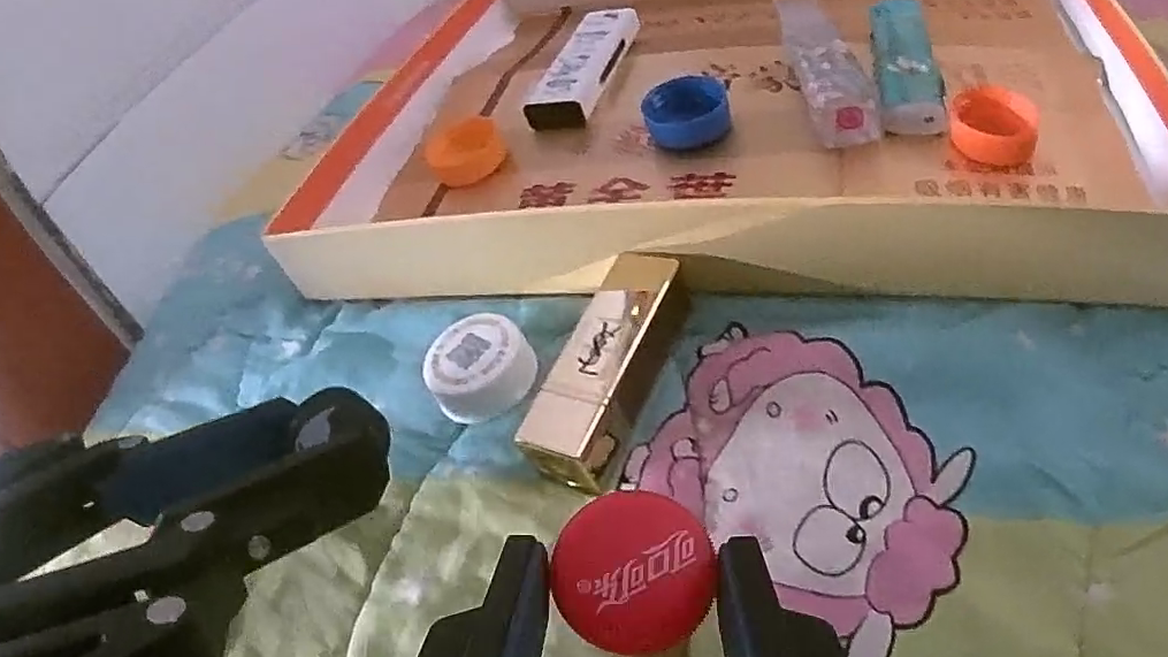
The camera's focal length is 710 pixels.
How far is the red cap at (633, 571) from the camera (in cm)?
12.2
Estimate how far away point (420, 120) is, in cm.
29.3
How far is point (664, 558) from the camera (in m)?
0.115
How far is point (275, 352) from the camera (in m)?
0.226
